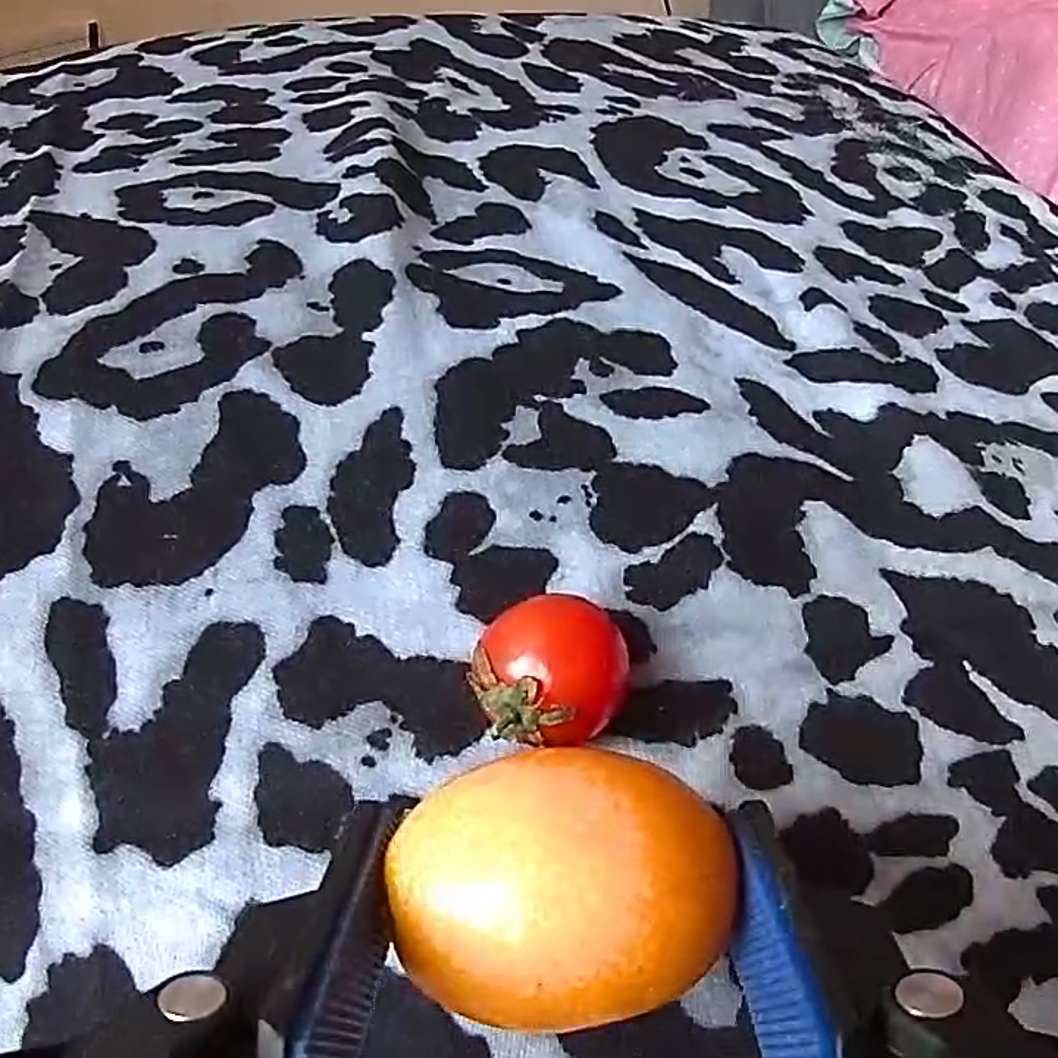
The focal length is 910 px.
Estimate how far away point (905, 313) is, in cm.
26.0
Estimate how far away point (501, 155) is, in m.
0.29
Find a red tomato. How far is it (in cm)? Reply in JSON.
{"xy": [550, 661], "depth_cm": 15.2}
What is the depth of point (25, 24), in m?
1.05
